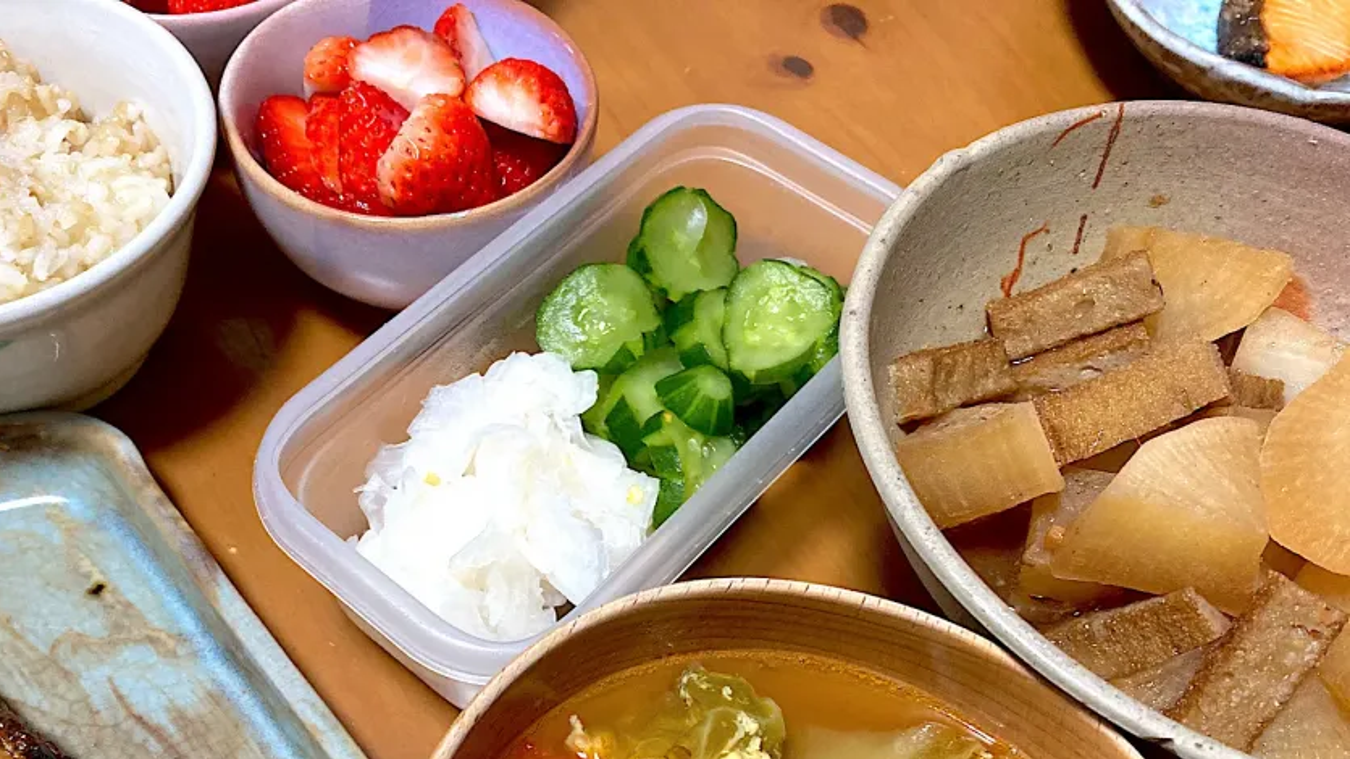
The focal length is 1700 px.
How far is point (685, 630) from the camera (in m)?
0.293
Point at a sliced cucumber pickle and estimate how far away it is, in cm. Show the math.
Location: (775, 320)
Opposite edges: (745, 377), (803, 268)
Apparent size = sqrt((803 - 745)^2 + (377 - 268)^2) = 123 px
True size: about 2.6 cm
Depth = focal length * true size / apparent size = 1700 * 2.6 / 123 = 35.9 cm
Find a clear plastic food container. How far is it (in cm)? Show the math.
Location: (501, 323)
Opposite edges: (302, 566), (825, 149)
Apparent size = sqrt((825 - 302)^2 + (566 - 149)^2) = 669 px
True size: about 14.4 cm
Depth = focal length * true size / apparent size = 1700 * 14.4 / 669 = 36.6 cm
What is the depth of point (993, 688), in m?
0.289
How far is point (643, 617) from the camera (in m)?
0.286
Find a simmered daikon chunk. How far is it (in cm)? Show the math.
Location: (1178, 517)
Opposite edges: (1064, 577), (1257, 472)
Apparent size = sqrt((1257 - 1064)^2 + (577 - 472)^2) = 220 px
True size: about 4.0 cm
Depth = focal length * true size / apparent size = 1700 * 4.0 / 220 = 30.9 cm
